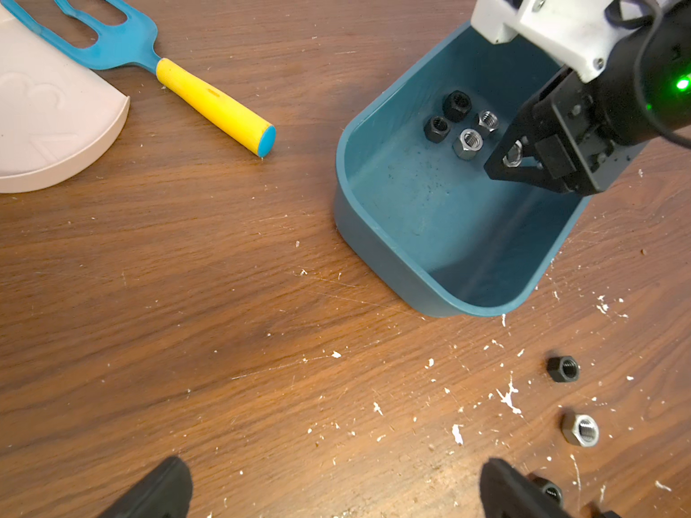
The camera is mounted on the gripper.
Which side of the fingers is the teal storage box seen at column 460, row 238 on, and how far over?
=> Best guess: 12.2 centimetres to the right.
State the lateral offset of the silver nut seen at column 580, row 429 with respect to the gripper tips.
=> It's 21.6 centimetres to the right.
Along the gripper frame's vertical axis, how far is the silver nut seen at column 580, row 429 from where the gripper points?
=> Shift 12.9 centimetres down.
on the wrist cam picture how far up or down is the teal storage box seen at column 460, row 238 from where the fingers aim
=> That's 0.2 centimetres up, gripper frame.
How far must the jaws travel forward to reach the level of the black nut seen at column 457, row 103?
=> Roughly 30.3 centimetres.
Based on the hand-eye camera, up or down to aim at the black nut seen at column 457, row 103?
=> Direction: up.
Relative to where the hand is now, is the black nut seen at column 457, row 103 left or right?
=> Right for the black nut seen at column 457, row 103.
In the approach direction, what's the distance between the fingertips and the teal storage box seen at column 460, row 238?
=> Around 21.3 centimetres forward.
